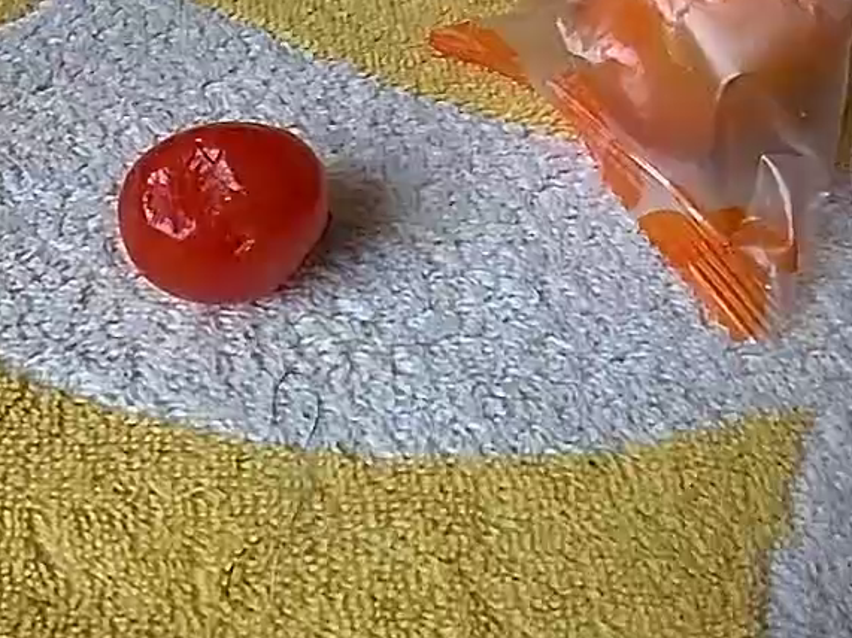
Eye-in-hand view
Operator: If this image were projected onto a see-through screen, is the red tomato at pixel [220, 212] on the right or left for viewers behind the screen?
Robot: Right
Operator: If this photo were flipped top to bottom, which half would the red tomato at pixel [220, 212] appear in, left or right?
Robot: Left
